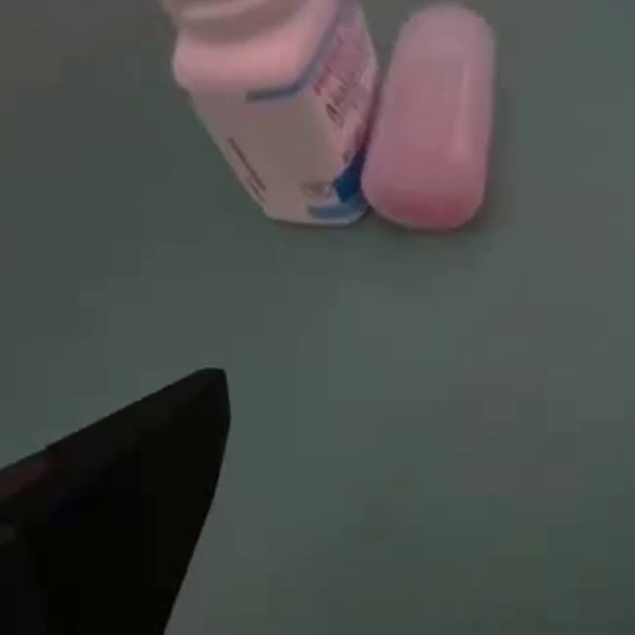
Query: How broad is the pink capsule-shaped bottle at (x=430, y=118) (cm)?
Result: 3.2 centimetres
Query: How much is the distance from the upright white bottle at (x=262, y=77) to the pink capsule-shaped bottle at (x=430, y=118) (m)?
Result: 0.046 metres
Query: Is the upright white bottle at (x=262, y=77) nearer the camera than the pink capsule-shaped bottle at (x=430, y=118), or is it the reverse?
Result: the upright white bottle
